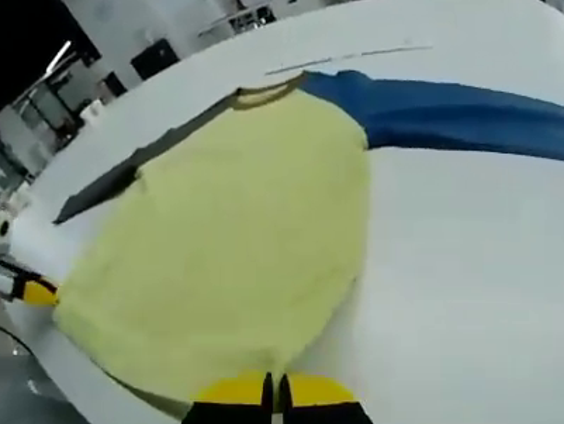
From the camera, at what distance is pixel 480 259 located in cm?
14.7

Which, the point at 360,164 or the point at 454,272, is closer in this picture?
the point at 454,272

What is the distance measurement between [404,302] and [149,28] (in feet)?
10.32

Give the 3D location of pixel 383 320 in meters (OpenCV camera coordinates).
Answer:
(0.057, 0.059, 0.151)

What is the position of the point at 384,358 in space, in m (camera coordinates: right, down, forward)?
(0.054, 0.075, 0.136)

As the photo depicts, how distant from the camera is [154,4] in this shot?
6.911 ft

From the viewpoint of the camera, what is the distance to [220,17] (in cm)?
218.8

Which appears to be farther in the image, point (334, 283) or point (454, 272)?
point (334, 283)

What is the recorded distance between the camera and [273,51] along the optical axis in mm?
616

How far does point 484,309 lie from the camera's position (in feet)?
0.42

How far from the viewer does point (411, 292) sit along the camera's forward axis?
154mm

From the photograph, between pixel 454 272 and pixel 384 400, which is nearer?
pixel 384 400

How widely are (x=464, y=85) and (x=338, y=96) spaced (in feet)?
0.49

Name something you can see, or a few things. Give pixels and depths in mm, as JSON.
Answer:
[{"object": "yellow garment", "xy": [227, 242], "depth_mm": 238}, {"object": "white table", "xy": [508, 285], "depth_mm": 129}, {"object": "dark grey sleeve", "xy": [114, 183], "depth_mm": 459}, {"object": "blue sleeve", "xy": [494, 123], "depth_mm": 210}]

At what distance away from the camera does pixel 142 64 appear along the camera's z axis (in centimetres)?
237.1

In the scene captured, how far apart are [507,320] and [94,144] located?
3.513 feet

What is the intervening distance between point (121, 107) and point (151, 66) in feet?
5.73

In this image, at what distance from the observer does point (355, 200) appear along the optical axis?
216mm
